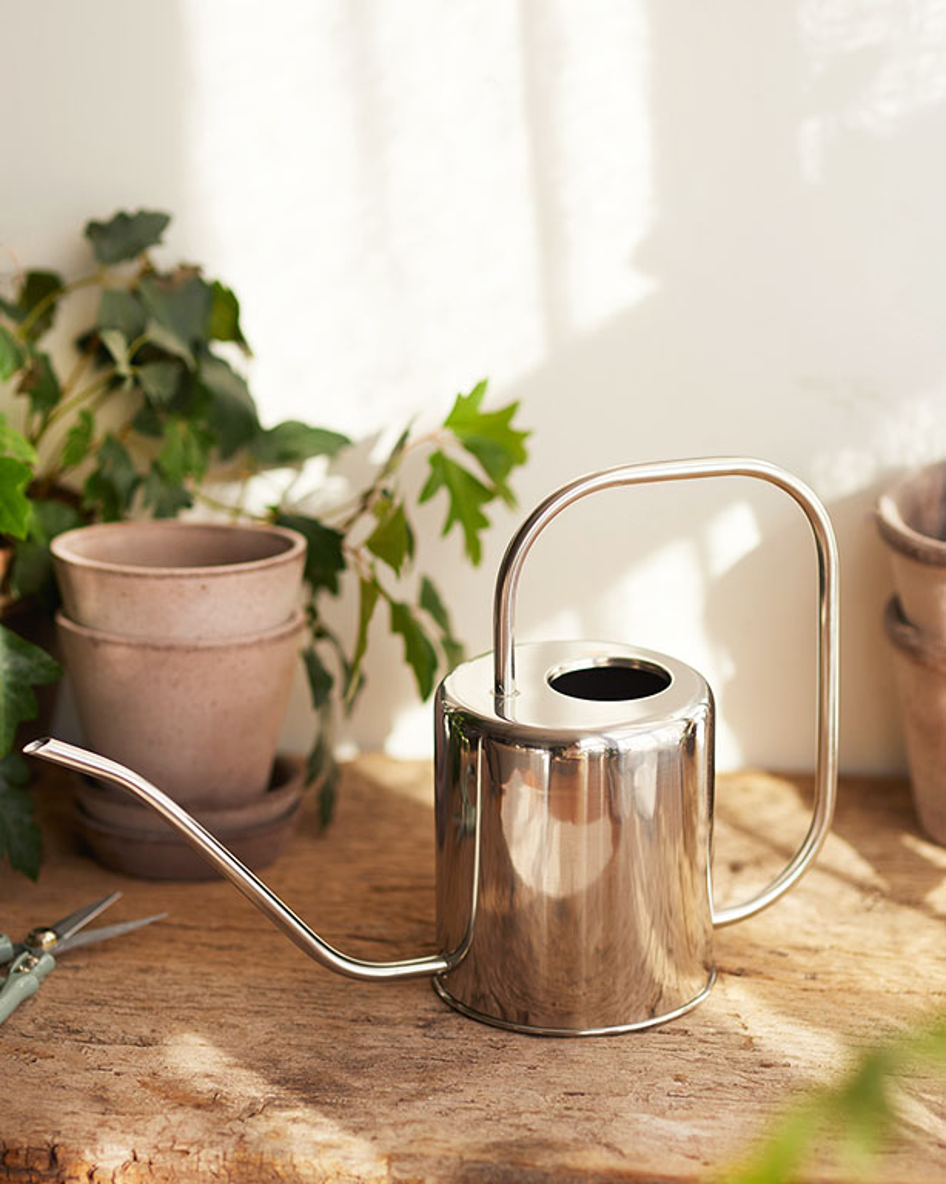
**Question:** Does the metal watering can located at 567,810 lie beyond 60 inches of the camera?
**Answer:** no

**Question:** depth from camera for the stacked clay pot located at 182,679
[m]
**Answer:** The estimated depth of the stacked clay pot located at 182,679 from the camera is 0.901 meters.

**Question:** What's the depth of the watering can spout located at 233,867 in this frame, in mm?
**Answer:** The watering can spout located at 233,867 lies at roughly 768 millimeters from the camera.

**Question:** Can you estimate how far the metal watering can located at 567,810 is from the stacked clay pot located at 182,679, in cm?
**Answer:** The Euclidean distance from the stacked clay pot located at 182,679 to the metal watering can located at 567,810 measures 22.8 centimeters.

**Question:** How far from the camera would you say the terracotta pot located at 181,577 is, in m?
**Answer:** Relative to the camera, the terracotta pot located at 181,577 sits at a depth of 0.887 meters.

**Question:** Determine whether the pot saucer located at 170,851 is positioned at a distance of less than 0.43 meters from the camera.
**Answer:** no

